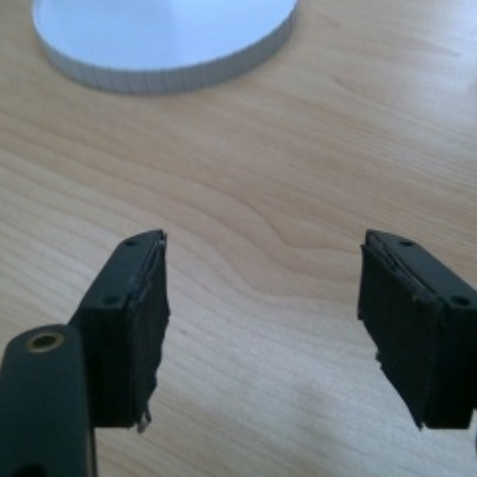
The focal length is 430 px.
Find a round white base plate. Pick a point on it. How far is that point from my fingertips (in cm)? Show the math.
Where the fingertips would meet: at (262, 263), depth ≈ 11.2 cm
Round white base plate: at (136, 46), depth ≈ 24.3 cm
Forward = object depth - fingertip depth = 24.3 - 11.2 = 13.1 cm
Right of the fingertips ≈ -6.1 cm
Down from the fingertips ≈ -11.5 cm
Straight-line distance = √(forward² + right² + down²) = √(13.1² + (-6.1)² + (-11.5)²) = 18.5 cm
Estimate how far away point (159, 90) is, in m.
0.238
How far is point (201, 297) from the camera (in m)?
0.173
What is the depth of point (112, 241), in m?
0.190
